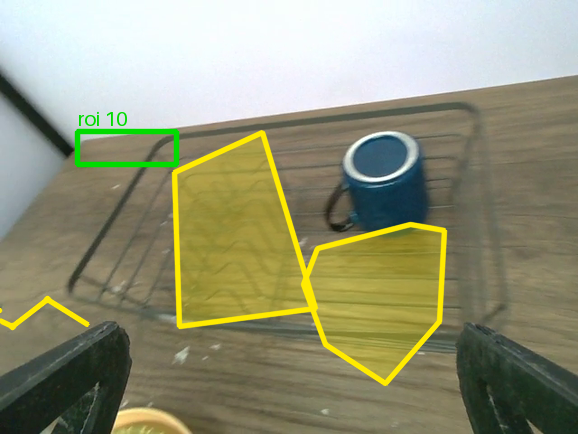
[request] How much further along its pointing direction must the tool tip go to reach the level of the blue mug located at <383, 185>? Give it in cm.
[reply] 25.1
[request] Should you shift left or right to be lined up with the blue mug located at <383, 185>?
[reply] right
